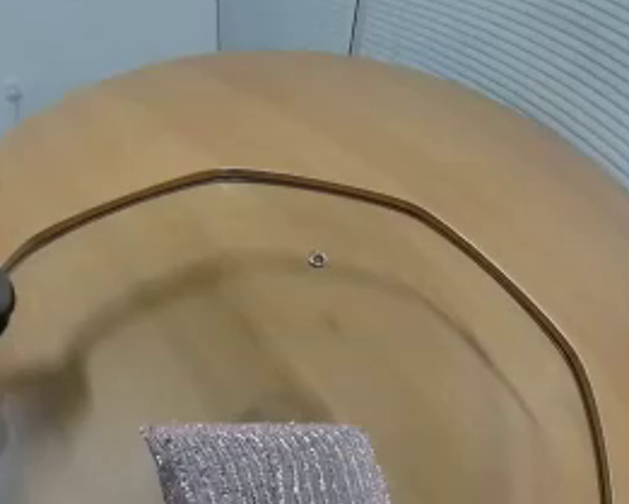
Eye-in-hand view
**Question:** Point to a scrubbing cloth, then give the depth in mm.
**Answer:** (278, 495), 92 millimeters

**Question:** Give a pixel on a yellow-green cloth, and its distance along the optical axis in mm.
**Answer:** I don't see the yellow-green cloth anywhere in the frame.

